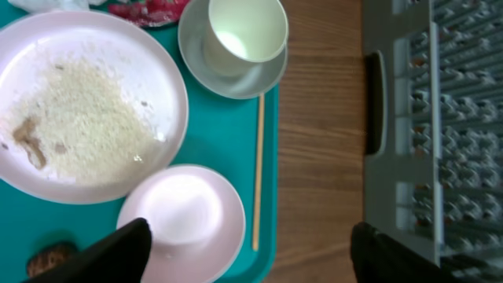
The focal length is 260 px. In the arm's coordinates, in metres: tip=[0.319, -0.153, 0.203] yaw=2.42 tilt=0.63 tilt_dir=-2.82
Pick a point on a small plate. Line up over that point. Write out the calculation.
Small plate: pixel (185, 220)
Spot straight below the gripper: (190, 186)
Error right in the picture ≈ -0.003 m
Error up in the picture ≈ -0.037 m
Picture right, in the arm's axes = (cos(yaw), sin(yaw)) = (cos(2.42), sin(2.42)) = (-0.751, 0.661)
Picture up, in the arm's axes = (-sin(yaw), cos(yaw)) = (-0.661, -0.751)
Move = error right × picture right + error up × picture up = -0.003 × (-0.751, 0.661) + (-0.037) × (-0.661, -0.751) = (0.027, 0.026) m
Goal = tip + move = (0.319, -0.153) + (0.027, 0.026) = (0.346, -0.127) m
Distance to move = √(0.027² + 0.026²) = 0.037 m
Lined up before the move (within 0.02 m)? 0.037 ≥ 0.02, so no
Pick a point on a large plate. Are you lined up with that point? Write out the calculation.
Large plate: pixel (153, 71)
Spot straight below the gripper: (190, 186)
Error right in the picture ≈ -0.041 m
Error up in the picture ≈ 0.122 m
Picture right, in the arm's axes = (cos(yaw), sin(yaw)) = (cos(2.42), sin(2.42)) = (-0.751, 0.661)
Picture up, in the arm's axes = (-sin(yaw), cos(yaw)) = (-0.661, -0.751)
Move = error right × picture right + error up × picture up = -0.041 × (-0.751, 0.661) + 0.122 × (-0.661, -0.751) = (-0.050, -0.119) m
Goal = tip + move = (0.319, -0.153) + (-0.050, -0.119) = (0.269, -0.272) m
Distance to move = √((-0.050)² + (-0.119)²) = 0.129 m
Lined up (within 0.02 m)? 0.129 ≥ 0.02, so no
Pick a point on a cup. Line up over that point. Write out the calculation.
Cup: pixel (245, 28)
Spot straight below the gripper: (190, 186)
Error right in the picture ≈ 0.038 m
Error up in the picture ≈ 0.149 m
Picture right, in the arm's axes = (cos(yaw), sin(yaw)) = (cos(2.42), sin(2.42)) = (-0.751, 0.661)
Picture up, in the arm's axes = (-sin(yaw), cos(yaw)) = (-0.661, -0.751)
Move = error right × picture right + error up × picture up = 0.038 × (-0.751, 0.661) + 0.149 × (-0.661, -0.751) = (-0.127, -0.087) m
Goal = tip + move = (0.319, -0.153) + (-0.127, -0.087) = (0.192, -0.240) m
Distance to move = √((-0.127)² + (-0.087)²) = 0.154 m
Lined up before the move (within 0.02 m)? 0.154 ≥ 0.02, so no
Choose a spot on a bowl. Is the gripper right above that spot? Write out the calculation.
Bowl: pixel (200, 75)
Spot straight below the gripper: (190, 186)
Error right in the picture ≈ 0.004 m
Error up in the picture ≈ 0.114 m
Picture right, in the arm's axes = (cos(yaw), sin(yaw)) = (cos(2.42), sin(2.42)) = (-0.751, 0.661)
Picture up, in the arm's axes = (-sin(yaw), cos(yaw)) = (-0.661, -0.751)
Move = error right × picture right + error up × picture up = 0.004 × (-0.751, 0.661) + 0.114 × (-0.661, -0.751) = (-0.078, -0.083) m
Goal = tip + move = (0.319, -0.153) + (-0.078, -0.083) = (0.241, -0.236) m
Distance to move = √((-0.078)² + (-0.083)²) = 0.114 m
Lined up (within 0.02 m)? 0.114 ≥ 0.02, so no
